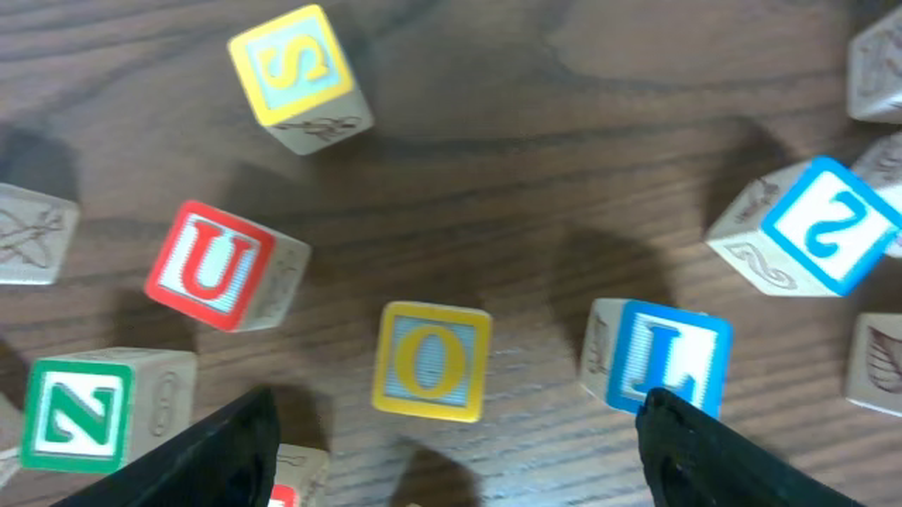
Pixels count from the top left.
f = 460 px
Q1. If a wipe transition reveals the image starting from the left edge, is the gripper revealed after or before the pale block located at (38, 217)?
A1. after

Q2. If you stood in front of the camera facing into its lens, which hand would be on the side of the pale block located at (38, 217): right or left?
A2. right

